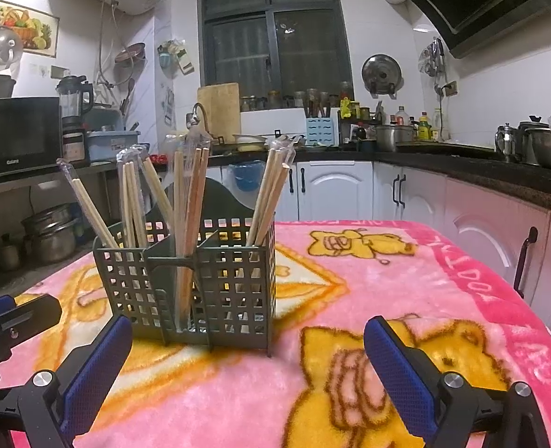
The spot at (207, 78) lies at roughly 2.02m from the camera.
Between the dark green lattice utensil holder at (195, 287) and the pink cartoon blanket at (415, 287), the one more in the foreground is the dark green lattice utensil holder.
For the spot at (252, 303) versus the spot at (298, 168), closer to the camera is the spot at (252, 303).
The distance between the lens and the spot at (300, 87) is 1.99m.
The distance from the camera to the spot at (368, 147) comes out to 1.66m.
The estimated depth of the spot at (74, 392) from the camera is 0.05m.
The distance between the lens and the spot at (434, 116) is 1.49m.
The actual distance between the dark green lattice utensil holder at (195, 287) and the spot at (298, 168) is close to 1.30m.
